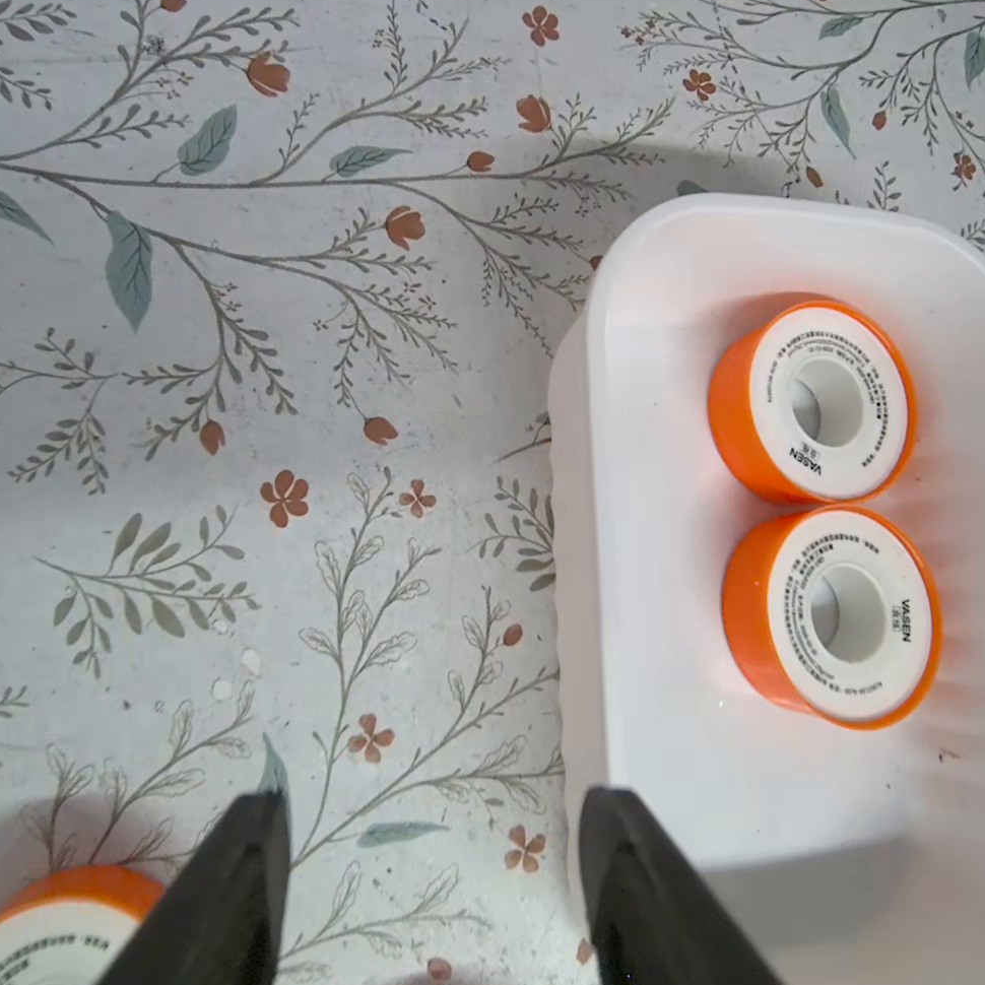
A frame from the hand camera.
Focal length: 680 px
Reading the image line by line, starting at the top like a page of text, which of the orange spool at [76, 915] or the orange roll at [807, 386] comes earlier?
the orange roll

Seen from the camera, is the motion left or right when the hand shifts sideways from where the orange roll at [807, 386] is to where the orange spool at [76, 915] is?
left

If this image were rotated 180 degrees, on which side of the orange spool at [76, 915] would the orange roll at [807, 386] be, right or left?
left

